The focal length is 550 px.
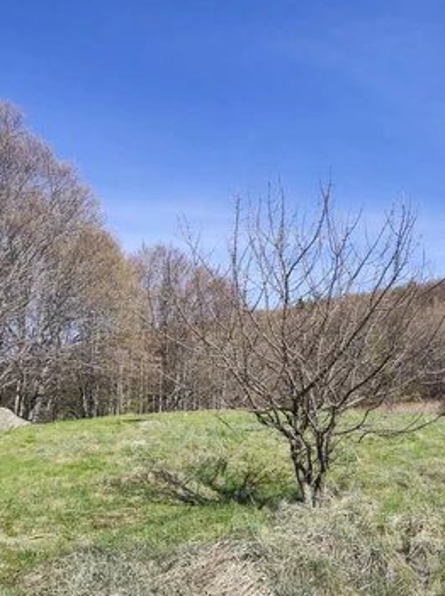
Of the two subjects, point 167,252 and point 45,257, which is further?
point 167,252

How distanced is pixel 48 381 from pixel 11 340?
3667 millimetres

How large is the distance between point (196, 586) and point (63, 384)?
21.7 meters

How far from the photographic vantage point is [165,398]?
27.3m

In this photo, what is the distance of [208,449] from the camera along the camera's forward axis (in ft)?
30.1

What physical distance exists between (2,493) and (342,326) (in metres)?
4.80

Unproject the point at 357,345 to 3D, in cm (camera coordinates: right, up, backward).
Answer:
(137, -48, -550)

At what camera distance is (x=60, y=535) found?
223 inches

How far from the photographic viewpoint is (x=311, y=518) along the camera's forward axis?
15.3 ft

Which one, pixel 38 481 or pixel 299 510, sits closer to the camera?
pixel 299 510

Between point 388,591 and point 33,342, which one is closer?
point 388,591

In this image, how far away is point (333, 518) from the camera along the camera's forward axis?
4.78 m

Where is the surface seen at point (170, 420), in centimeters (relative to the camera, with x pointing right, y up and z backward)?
(-113, -275, -1271)

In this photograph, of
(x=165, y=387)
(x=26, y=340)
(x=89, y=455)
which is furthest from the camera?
(x=165, y=387)

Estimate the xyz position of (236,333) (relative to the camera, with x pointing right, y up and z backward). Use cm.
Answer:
(16, -37, -575)

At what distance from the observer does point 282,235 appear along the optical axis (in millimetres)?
5146

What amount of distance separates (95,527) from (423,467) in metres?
4.19

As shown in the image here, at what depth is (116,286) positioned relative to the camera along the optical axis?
2132 cm

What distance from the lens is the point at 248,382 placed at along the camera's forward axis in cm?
545

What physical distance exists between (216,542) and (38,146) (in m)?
17.0

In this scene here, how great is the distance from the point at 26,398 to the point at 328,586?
21743mm

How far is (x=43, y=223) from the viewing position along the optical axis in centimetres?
1815

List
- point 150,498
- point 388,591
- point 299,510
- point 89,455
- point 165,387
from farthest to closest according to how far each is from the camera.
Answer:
1. point 165,387
2. point 89,455
3. point 150,498
4. point 299,510
5. point 388,591
